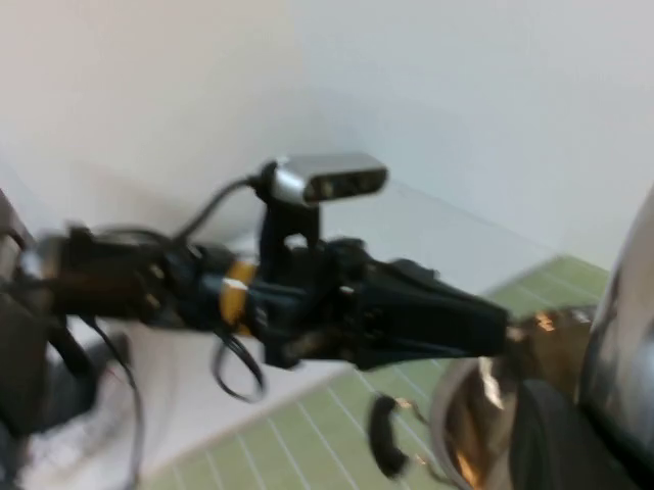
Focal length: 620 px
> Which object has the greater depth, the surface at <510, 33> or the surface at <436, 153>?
The surface at <436, 153>
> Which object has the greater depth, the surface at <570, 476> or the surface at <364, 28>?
The surface at <364, 28>
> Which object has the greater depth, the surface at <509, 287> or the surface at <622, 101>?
The surface at <509, 287>
